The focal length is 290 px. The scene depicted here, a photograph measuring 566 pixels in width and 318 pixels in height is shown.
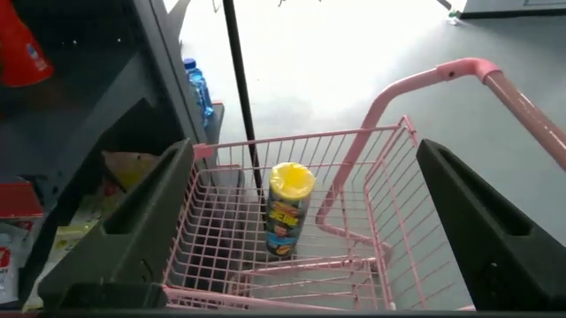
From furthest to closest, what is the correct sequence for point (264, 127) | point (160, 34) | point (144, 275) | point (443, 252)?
point (264, 127), point (443, 252), point (160, 34), point (144, 275)

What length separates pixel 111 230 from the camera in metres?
0.081

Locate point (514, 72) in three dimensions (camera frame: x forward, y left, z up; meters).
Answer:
(2.031, -1.673, 0.635)

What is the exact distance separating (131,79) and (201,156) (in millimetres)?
206

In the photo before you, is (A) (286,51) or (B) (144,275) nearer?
(B) (144,275)

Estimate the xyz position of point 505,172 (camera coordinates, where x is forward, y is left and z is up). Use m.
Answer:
(1.482, -1.170, -0.057)

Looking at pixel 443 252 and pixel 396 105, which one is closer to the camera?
pixel 443 252

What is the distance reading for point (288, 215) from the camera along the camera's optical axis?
18.55 inches

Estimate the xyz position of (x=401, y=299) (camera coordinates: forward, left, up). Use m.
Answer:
(1.086, -0.458, -0.520)

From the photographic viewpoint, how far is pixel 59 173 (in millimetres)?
303

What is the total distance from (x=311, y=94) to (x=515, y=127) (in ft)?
4.019

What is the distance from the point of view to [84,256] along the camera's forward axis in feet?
0.232

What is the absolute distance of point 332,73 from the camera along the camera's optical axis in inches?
83.97

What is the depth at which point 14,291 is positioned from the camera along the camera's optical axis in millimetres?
592

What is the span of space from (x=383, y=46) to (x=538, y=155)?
133.7 centimetres

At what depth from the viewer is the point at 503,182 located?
4.745 ft

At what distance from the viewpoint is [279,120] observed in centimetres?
182.4

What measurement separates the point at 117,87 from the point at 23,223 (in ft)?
1.688

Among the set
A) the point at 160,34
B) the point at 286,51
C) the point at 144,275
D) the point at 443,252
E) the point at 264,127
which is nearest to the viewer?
the point at 144,275

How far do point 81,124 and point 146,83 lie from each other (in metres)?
0.183

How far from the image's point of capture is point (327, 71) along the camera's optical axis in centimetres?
215.4

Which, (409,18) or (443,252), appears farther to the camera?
(409,18)

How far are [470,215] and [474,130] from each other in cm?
193.2
